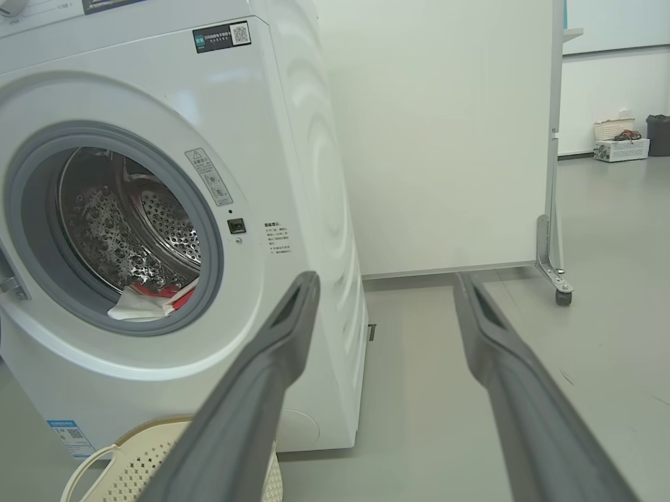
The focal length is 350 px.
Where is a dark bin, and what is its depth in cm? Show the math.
Pixel: (663, 126)
Edges: (666, 116), (666, 155)
Apparent span = 155 - 116 = 39 px
Actual span: about 27.1 cm
Depth = focal length * actual span / apparent span = 350 * 27.1 / 39 = 243.2 cm
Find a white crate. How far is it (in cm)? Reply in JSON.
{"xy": [611, 150], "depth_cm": 254.2}
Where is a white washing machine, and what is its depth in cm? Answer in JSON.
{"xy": [132, 147], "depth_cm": 44.3}
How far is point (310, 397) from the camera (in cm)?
60.0
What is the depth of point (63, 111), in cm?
42.6
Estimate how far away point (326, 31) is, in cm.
87.7
